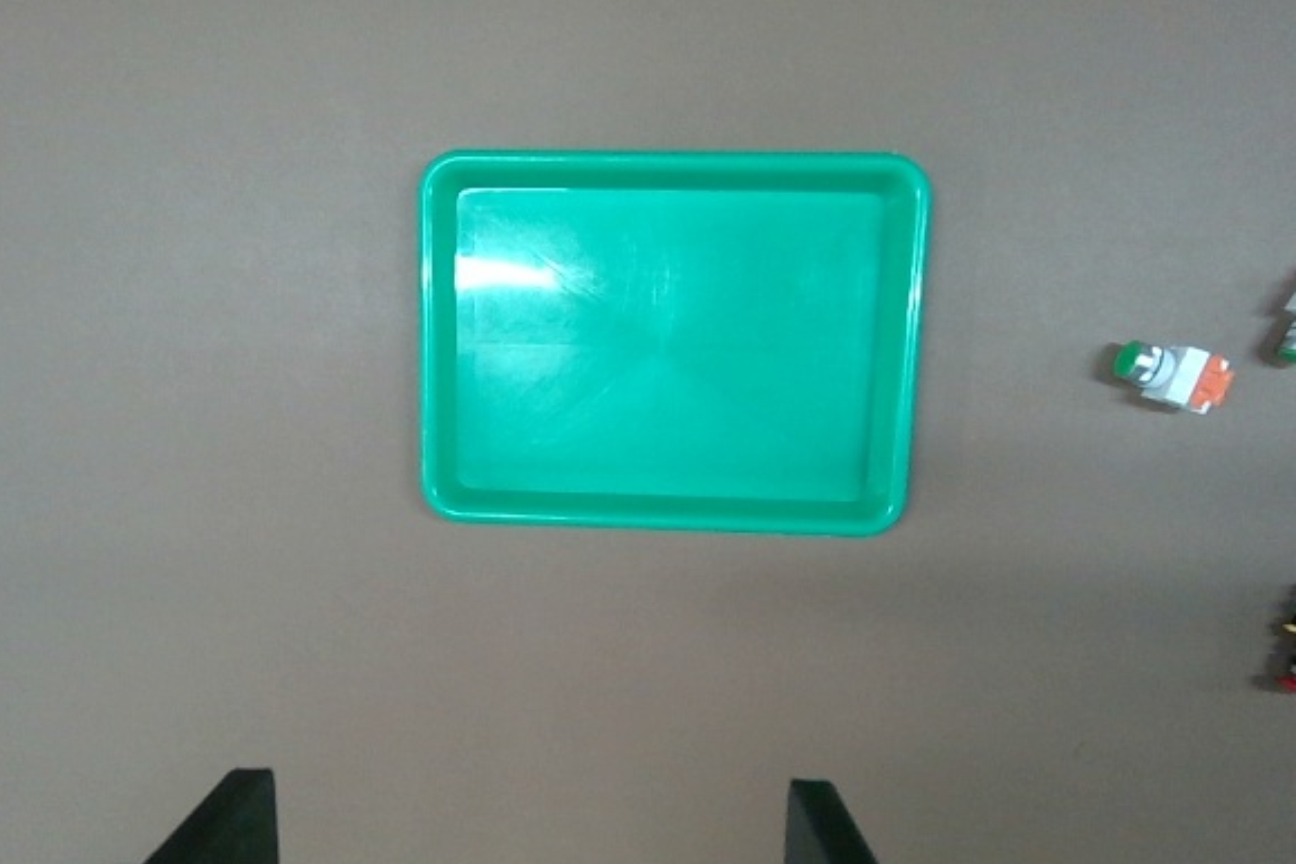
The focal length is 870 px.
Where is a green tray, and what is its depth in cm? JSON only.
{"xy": [672, 336], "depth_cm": 60.9}
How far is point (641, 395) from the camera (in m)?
0.618
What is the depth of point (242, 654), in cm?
67.5
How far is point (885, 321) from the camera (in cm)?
59.3
